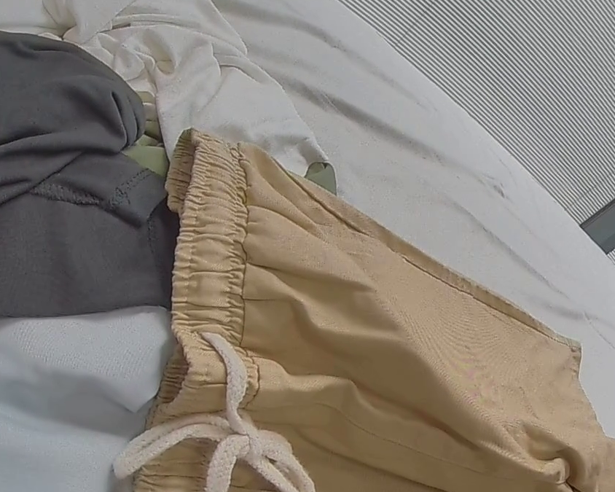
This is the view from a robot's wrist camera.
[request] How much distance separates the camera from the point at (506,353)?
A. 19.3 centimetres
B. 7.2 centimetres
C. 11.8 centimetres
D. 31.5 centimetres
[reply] D. 31.5 centimetres
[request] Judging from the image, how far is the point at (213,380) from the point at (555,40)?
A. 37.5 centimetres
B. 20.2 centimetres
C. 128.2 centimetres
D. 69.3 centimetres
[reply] C. 128.2 centimetres
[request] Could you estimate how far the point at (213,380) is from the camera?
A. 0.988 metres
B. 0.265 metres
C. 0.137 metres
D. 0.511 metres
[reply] C. 0.137 metres
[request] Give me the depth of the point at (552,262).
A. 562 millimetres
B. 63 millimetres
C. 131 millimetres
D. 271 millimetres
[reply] A. 562 millimetres
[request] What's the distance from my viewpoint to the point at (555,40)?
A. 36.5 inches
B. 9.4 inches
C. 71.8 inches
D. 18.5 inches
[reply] A. 36.5 inches
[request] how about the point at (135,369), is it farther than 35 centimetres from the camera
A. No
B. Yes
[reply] A. No
